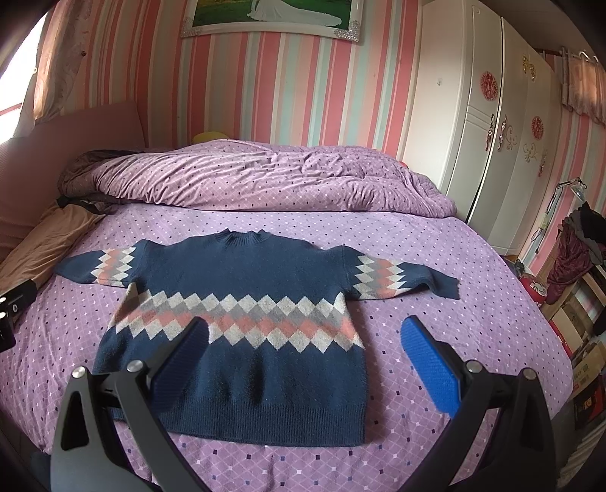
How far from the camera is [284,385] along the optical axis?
35.6 centimetres

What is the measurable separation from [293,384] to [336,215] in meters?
0.72

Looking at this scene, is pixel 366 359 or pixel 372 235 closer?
pixel 366 359

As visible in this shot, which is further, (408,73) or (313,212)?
(408,73)

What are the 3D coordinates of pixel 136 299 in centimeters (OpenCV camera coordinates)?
(-40.5, 12.3, 45.2)

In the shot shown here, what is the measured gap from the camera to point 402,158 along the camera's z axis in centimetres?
181.7

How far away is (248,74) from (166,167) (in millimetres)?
1093

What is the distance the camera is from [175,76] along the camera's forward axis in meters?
1.25

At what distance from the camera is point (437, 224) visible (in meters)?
1.00

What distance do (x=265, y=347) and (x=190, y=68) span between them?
1954 millimetres

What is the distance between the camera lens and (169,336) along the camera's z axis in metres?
0.39

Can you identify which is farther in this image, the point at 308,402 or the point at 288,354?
the point at 288,354

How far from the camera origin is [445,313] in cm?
54.2

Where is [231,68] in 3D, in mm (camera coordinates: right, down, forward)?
(-538, -1355, 1304)

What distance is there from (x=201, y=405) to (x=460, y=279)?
0.81 metres

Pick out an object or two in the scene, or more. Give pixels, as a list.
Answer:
- white wardrobe (492, 132)

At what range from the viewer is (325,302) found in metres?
0.54

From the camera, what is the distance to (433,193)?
3.881ft
